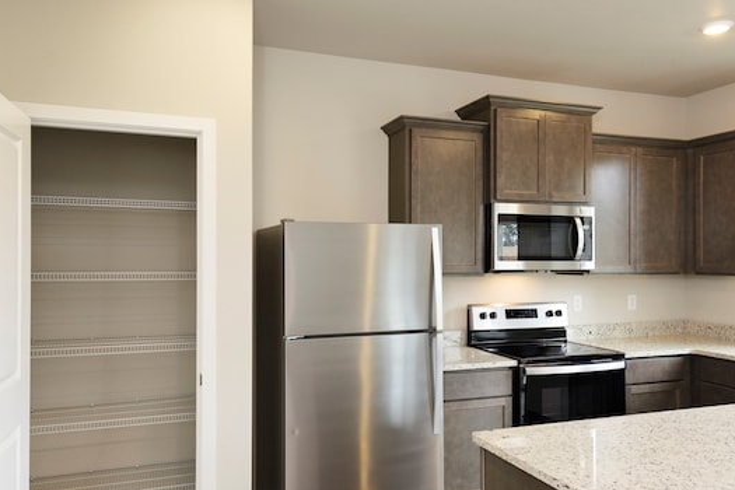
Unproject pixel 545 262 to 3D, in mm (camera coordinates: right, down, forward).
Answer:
(1112, 110, 3668)

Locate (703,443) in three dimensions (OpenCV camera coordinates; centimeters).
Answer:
(102, 60, 175)

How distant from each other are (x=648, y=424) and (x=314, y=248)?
1.57 metres

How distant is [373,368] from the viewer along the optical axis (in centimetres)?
284

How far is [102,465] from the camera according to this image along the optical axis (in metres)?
3.21

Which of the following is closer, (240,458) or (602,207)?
(240,458)

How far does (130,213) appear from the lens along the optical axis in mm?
3313

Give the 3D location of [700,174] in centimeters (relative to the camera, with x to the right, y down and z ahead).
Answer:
(230, -49, 406)

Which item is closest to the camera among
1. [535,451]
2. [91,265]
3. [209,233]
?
[535,451]

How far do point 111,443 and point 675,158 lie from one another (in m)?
4.06

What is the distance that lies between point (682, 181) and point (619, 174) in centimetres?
54

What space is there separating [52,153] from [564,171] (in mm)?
2959

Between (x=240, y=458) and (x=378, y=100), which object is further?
(x=378, y=100)

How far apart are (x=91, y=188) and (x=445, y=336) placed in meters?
2.27

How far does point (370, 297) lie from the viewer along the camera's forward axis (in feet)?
9.38

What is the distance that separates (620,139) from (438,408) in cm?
229

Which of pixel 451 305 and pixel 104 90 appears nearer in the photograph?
pixel 104 90

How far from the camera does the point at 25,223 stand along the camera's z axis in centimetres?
229

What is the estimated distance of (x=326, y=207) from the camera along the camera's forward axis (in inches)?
143

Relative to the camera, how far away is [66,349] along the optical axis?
3.02m

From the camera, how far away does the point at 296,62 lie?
142 inches

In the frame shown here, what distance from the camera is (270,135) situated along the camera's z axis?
3.53 metres

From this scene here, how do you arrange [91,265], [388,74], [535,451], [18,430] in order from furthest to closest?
1. [388,74]
2. [91,265]
3. [18,430]
4. [535,451]
